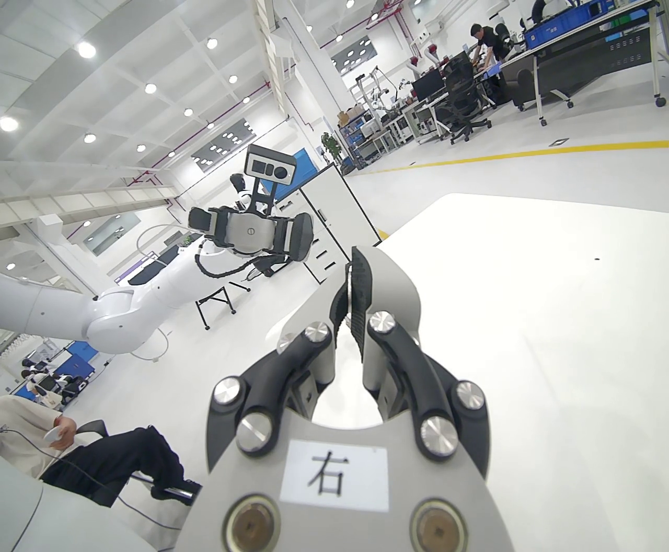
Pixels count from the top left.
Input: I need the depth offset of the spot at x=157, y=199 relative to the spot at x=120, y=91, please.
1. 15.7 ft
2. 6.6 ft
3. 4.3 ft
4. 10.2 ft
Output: 2. 6.6 ft
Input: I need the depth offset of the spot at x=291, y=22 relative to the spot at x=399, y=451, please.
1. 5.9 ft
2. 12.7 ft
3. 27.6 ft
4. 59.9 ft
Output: 2. 12.7 ft
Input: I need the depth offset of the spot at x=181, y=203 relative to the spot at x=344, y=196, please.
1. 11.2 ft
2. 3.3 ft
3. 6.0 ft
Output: 1. 11.2 ft
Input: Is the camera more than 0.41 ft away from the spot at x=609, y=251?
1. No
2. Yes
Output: 2. Yes
